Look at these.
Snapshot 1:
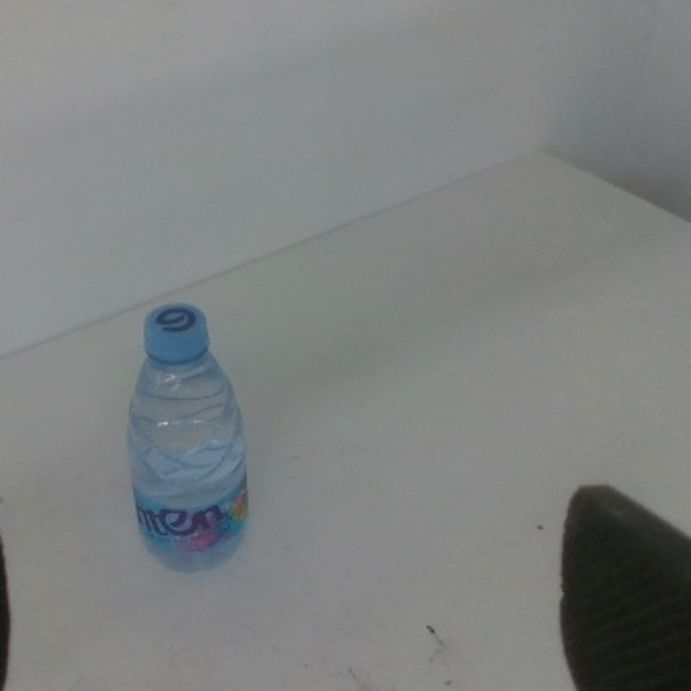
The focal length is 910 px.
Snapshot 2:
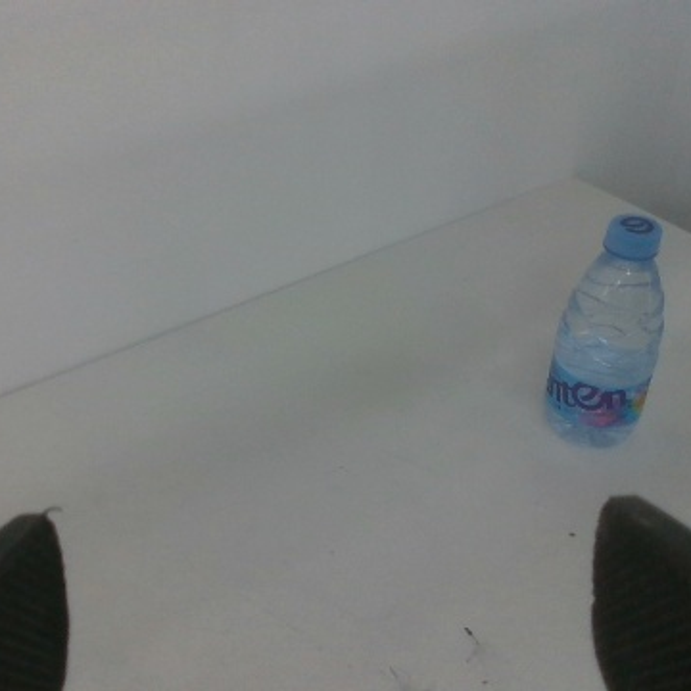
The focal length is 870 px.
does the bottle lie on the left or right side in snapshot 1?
left
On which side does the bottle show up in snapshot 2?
right
